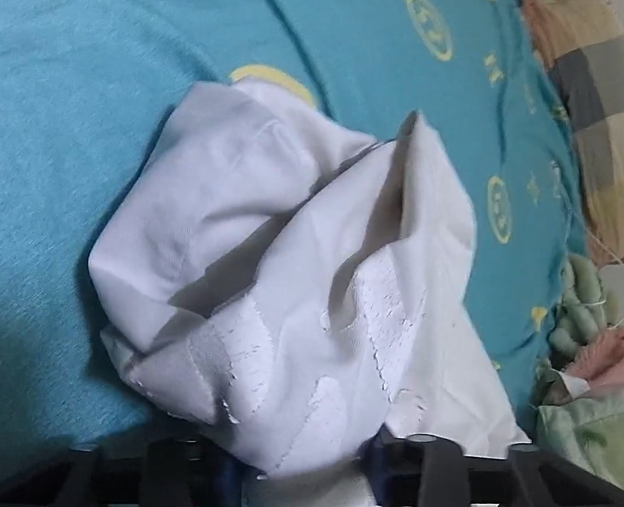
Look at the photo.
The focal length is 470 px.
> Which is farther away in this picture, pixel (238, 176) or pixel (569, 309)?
Pixel (569, 309)
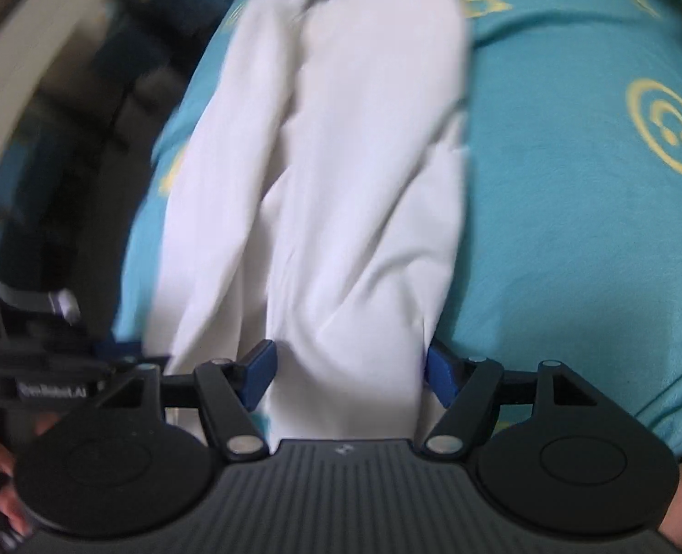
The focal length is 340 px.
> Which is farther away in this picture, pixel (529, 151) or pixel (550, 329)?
Pixel (529, 151)
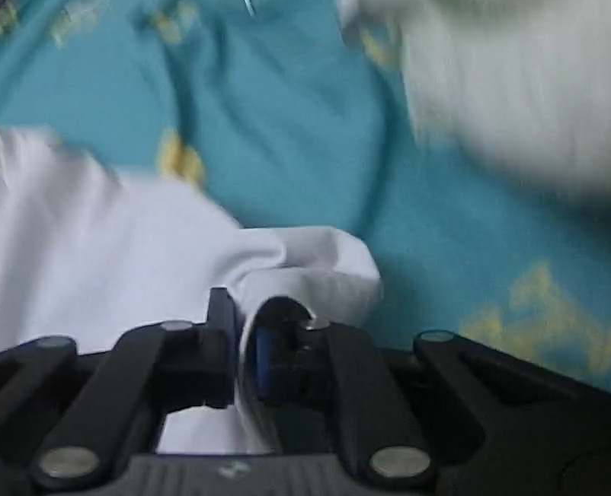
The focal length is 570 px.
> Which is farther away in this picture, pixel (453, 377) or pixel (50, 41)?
Pixel (50, 41)
